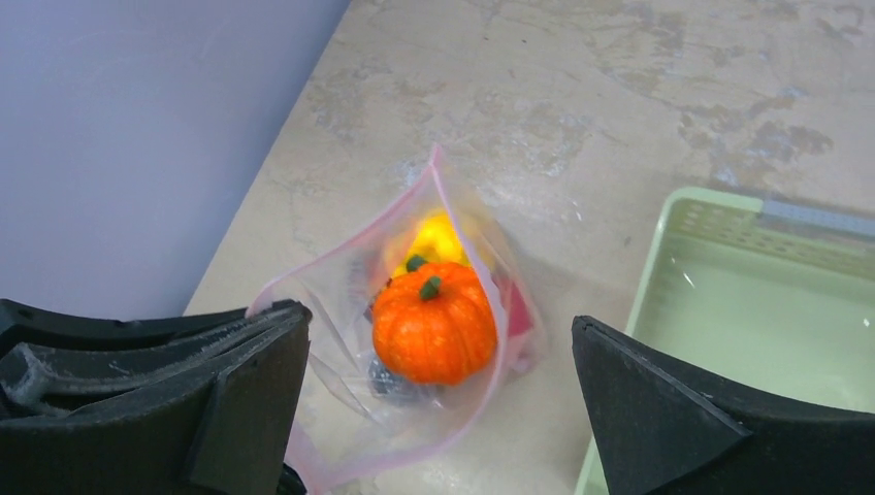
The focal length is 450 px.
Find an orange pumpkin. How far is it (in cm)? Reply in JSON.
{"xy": [435, 334], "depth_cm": 24.4}
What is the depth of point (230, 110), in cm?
57.8
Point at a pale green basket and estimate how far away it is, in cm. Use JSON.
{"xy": [754, 304], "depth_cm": 38.5}
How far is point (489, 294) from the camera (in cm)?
25.7
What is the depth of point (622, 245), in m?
0.433
